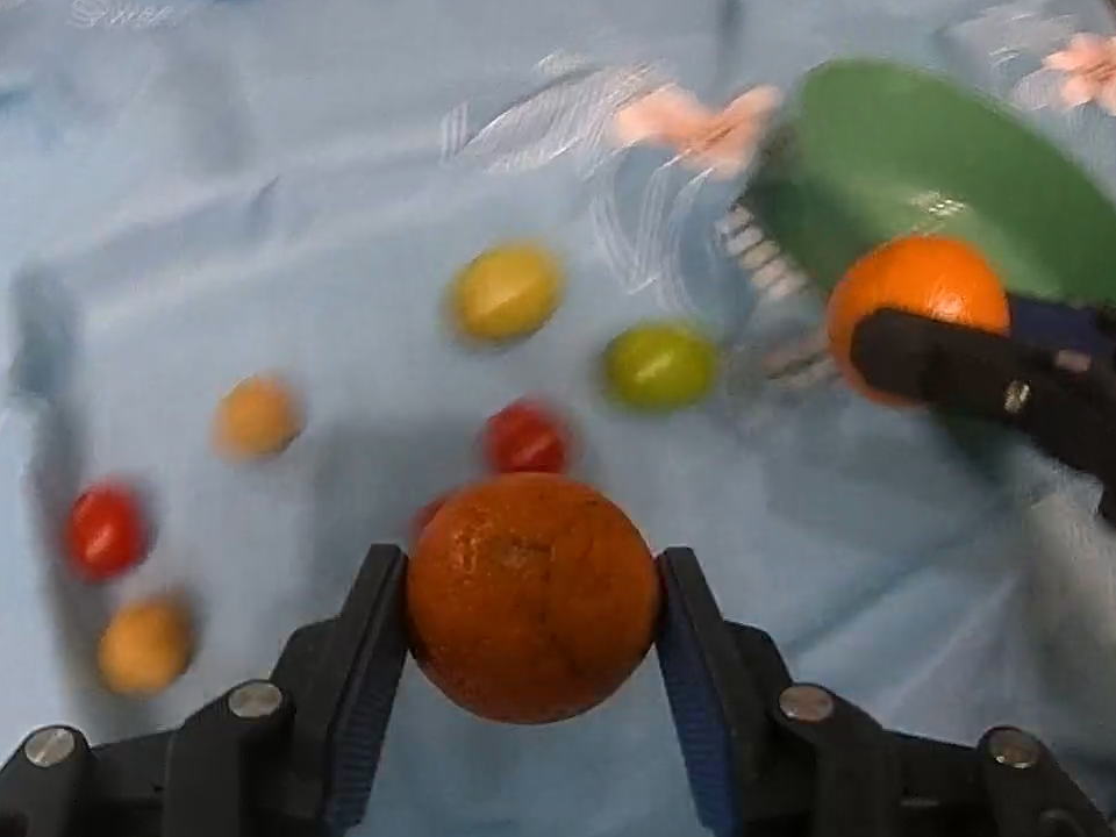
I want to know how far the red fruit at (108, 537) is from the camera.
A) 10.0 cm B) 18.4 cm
B
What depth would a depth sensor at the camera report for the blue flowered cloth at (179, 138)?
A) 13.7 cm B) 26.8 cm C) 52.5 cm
B
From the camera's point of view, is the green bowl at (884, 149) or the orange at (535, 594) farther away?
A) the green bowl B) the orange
A
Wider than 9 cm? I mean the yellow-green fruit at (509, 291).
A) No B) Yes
A
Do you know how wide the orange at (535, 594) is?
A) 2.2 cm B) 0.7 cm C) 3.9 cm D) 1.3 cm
C
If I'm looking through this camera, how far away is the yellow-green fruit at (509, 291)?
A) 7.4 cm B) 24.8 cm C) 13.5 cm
B
